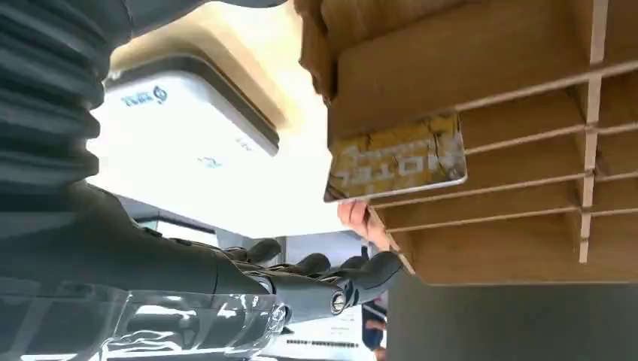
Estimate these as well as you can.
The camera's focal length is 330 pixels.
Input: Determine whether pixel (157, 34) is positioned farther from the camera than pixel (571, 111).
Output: Yep
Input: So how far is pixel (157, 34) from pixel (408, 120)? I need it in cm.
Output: About 17 centimeters
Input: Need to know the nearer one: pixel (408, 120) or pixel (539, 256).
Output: Pixel (408, 120)
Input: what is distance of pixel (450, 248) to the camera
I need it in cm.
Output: About 23 centimeters
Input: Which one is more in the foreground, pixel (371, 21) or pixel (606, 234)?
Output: Pixel (371, 21)
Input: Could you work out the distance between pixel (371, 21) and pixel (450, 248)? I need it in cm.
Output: About 16 centimeters
